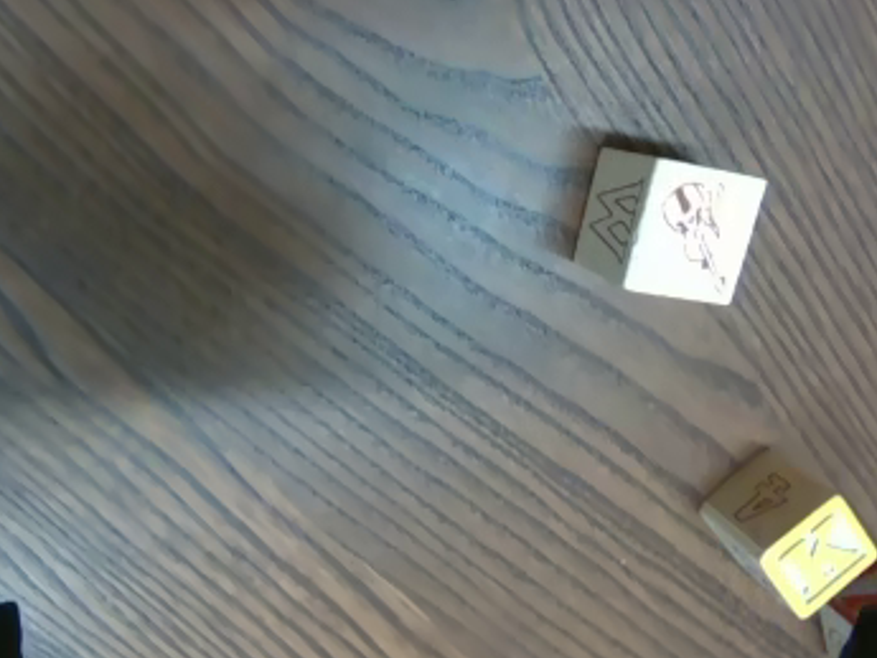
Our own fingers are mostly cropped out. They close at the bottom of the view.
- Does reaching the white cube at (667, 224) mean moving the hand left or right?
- Right
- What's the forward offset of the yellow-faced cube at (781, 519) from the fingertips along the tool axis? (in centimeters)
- 11.5 cm
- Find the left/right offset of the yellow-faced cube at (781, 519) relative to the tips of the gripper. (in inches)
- Right 4.2 in
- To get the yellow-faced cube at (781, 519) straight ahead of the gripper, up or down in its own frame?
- Down
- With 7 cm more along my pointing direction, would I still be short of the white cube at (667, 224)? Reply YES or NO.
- YES
